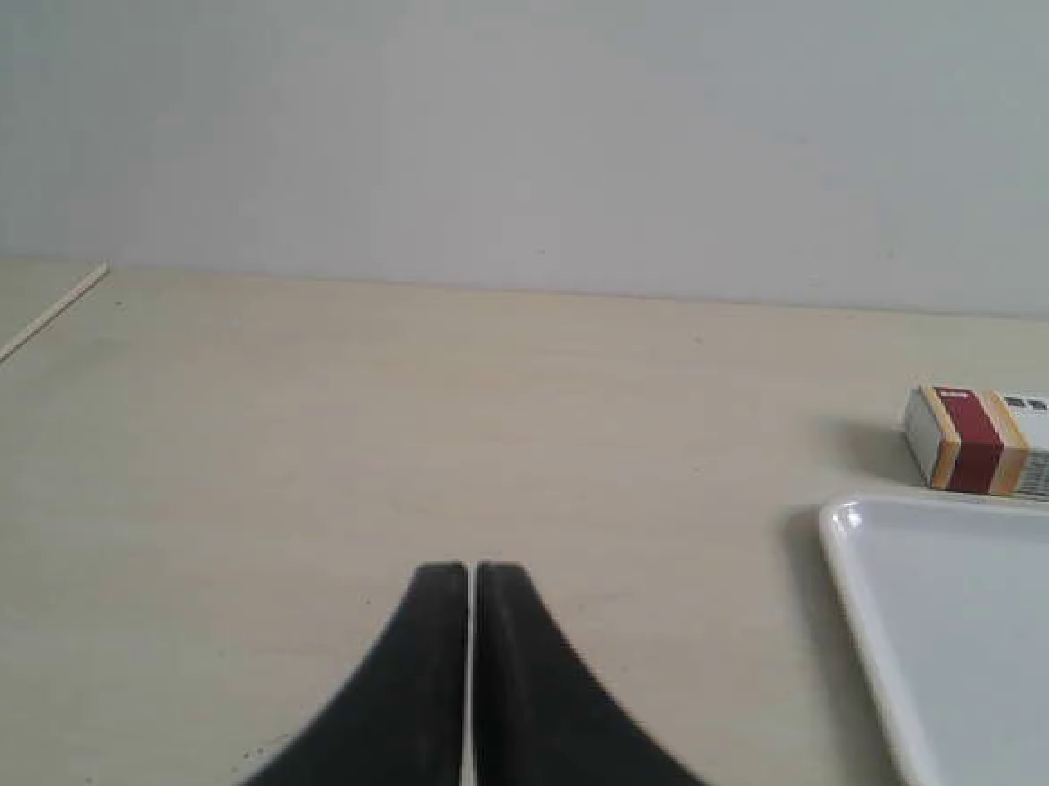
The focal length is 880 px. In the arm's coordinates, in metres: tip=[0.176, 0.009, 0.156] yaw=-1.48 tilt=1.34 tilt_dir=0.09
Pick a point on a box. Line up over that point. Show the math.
Box: at (979, 441)
Where the gripper would land: below the picture
Offset right in the picture ≈ 0.256 m
Offset up in the picture ≈ 0.279 m
Picture right, in the arm's axes = (cos(yaw), sin(yaw)) = (cos(-1.48), sin(-1.48)) = (0.091, -0.996)
Picture up, in the arm's axes = (-sin(yaw), cos(yaw)) = (0.996, 0.091)
Move = offset right · picture right + offset up · picture up = 0.256 · (0.091, -0.996) + 0.279 · (0.996, 0.091) = (0.301, -0.230) m
New position = tip + move = (0.176, 0.009) + (0.301, -0.230) = (0.477, -0.221) m
Distance to move = √(0.301² + (-0.230)²) = 0.379 m
Lined up before the move (within 0.02 m)? 0.379 ≥ 0.02, so no
